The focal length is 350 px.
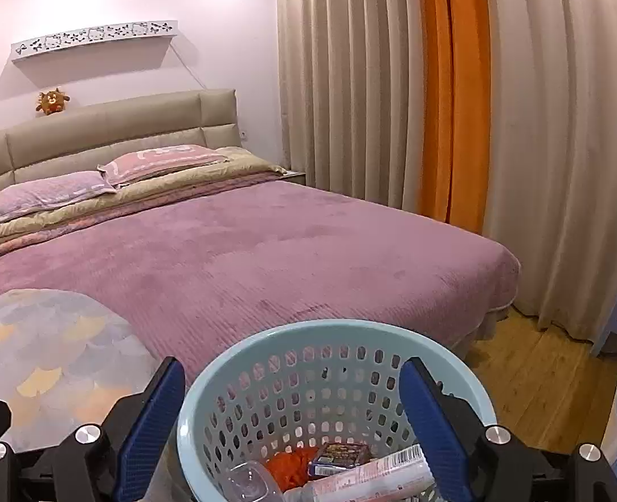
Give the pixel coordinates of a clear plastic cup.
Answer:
(253, 485)

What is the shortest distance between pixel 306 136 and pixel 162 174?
1.23 metres

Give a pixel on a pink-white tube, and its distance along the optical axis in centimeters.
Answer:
[370, 480], 27.5 centimeters

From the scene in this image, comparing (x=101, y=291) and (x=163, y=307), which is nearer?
(x=163, y=307)

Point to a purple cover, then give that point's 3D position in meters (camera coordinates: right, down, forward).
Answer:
(239, 260), at (-0.194, 0.025, 0.977)

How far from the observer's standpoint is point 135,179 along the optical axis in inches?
63.64

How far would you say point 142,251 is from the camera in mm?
1072

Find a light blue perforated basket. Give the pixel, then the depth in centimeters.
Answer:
(239, 408), 33.8 centimeters

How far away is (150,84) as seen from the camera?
2103 mm

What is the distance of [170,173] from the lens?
1.74 m

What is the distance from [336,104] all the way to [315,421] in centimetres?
215.5

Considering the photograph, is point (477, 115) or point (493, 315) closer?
point (493, 315)

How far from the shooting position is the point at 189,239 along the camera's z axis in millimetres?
1160

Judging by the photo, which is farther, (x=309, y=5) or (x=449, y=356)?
(x=309, y=5)

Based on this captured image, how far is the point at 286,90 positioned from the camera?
261.9cm

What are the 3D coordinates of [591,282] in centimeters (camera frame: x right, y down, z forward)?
(128.7, 11.4, 120.8)

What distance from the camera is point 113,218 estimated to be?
1477 millimetres

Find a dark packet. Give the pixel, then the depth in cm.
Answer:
[342, 454], 36.4 cm

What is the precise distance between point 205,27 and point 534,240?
2.58 meters

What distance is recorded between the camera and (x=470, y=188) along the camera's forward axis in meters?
1.66

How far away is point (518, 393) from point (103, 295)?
1433 millimetres

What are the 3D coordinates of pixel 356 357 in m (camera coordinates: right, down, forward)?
(0.055, 0.121, 0.386)
